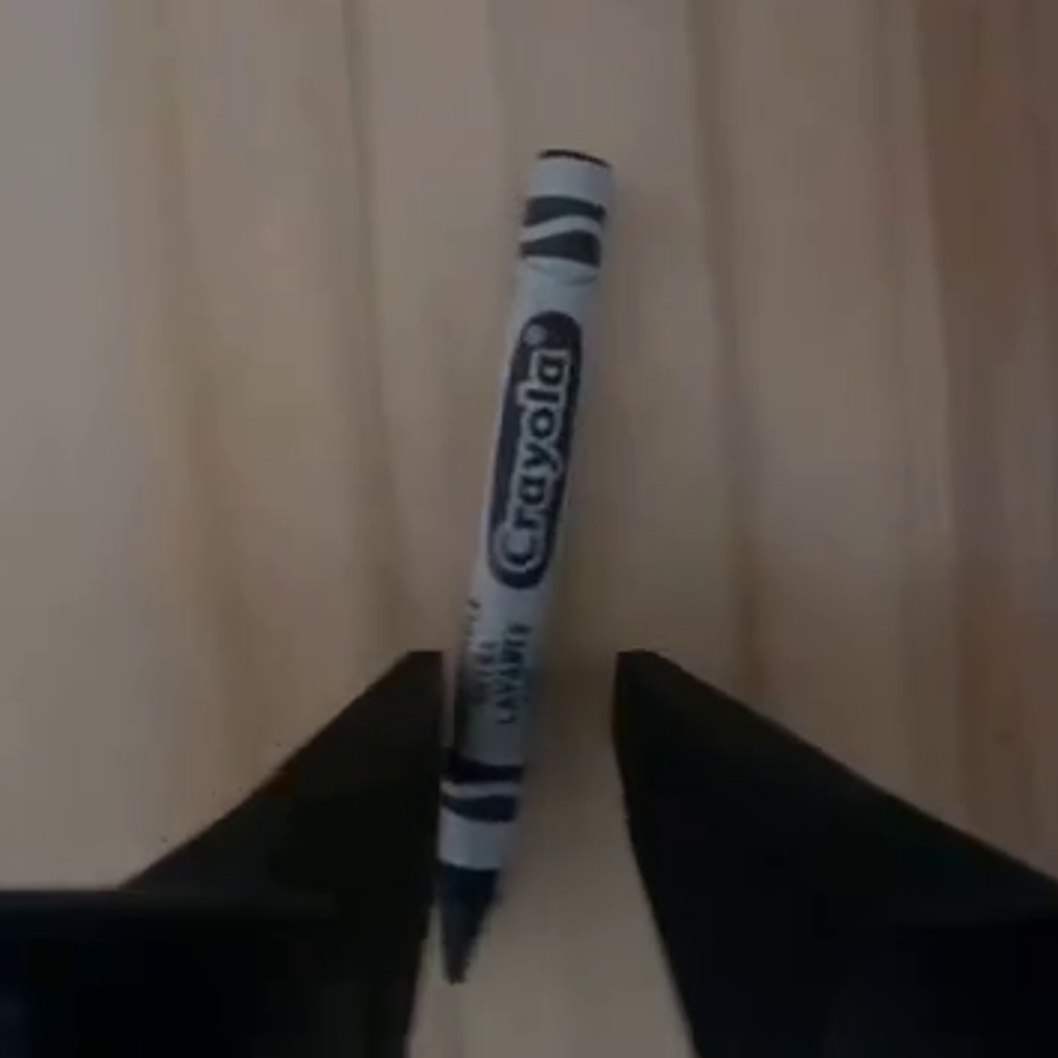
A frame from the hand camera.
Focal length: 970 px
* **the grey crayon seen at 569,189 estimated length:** 3.5 inches
